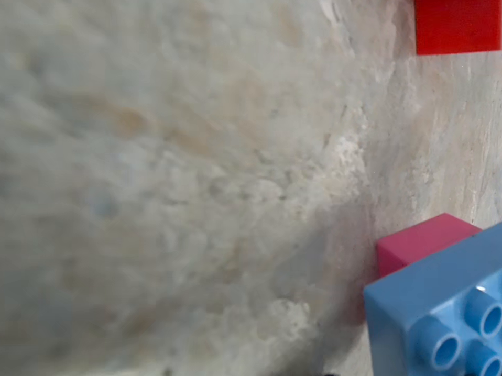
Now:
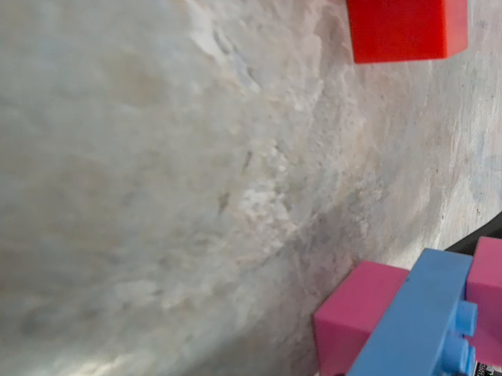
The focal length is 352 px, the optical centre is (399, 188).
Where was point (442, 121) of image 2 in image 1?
[475, 128]
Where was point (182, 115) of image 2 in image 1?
[309, 61]
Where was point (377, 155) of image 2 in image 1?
[427, 141]
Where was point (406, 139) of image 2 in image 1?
[448, 135]
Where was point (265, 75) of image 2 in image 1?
[359, 46]
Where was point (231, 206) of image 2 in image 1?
[331, 145]
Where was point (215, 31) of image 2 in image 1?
[332, 2]
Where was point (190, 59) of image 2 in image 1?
[317, 19]
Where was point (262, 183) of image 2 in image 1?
[351, 134]
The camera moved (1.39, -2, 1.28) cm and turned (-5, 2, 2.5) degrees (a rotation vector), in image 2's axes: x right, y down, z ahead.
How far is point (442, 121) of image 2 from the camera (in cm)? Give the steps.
In image 1: (475, 128)
Lens distortion: small
Without the rotation = (475, 128) rotated by (5, -2, -2.5) degrees = (460, 93)
Parallax in y = 93 - 121 = -28 px
Pixels from centre = 93 - 188 = -95 px
Depth = (focal length · move down - pixels from centre · move ahead) / parallax = (352 · (-2) - (-95) · 1.28) / (-28) = (-704 - (-121.6)) / (-28) = -582.4 / (-28) = 20.8 cm
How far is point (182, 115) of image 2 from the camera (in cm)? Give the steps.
In image 1: (309, 61)
Lens distortion: small, but non-square pixels can throw off triangulation
Estimated depth ≈ 6.1 cm
